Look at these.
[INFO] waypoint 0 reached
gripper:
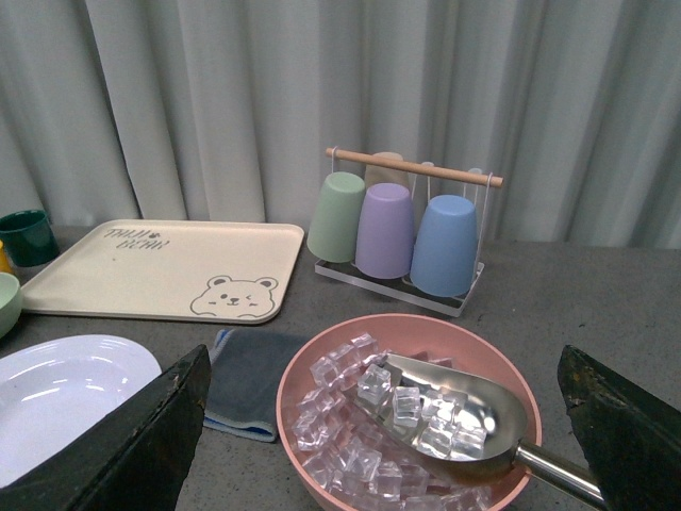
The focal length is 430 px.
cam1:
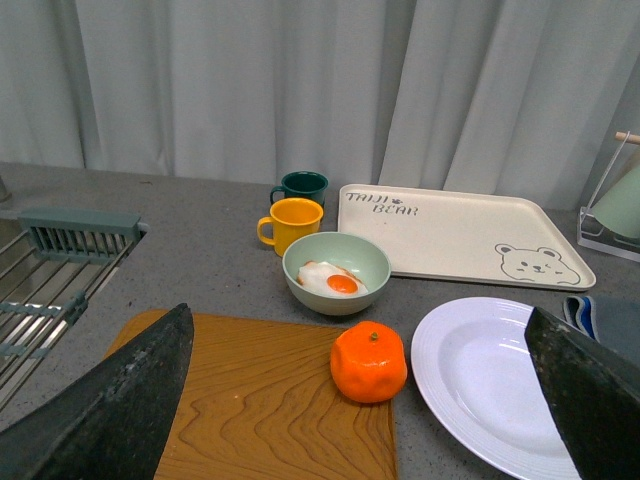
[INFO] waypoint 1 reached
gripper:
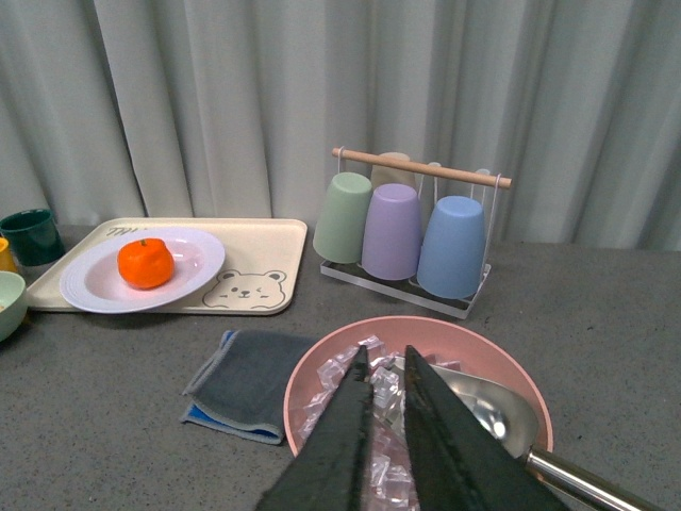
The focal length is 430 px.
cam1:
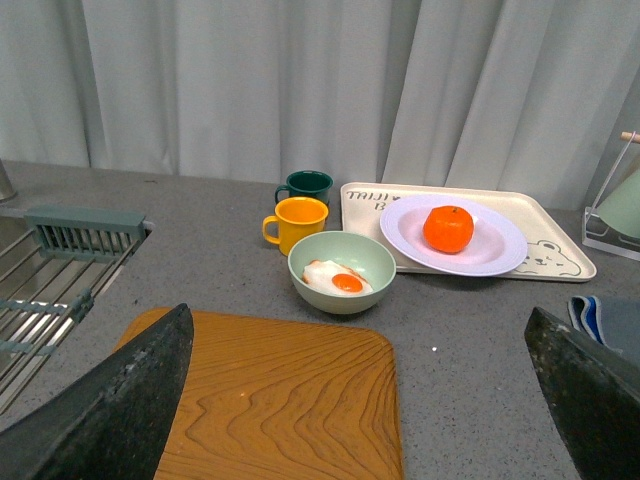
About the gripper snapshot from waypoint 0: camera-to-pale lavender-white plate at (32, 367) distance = 17.9 inches
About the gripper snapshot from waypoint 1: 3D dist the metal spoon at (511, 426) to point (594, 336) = 11.9 inches
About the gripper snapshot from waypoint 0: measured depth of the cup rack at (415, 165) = 23.3 inches
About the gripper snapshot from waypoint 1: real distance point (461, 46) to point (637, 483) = 23.2 inches
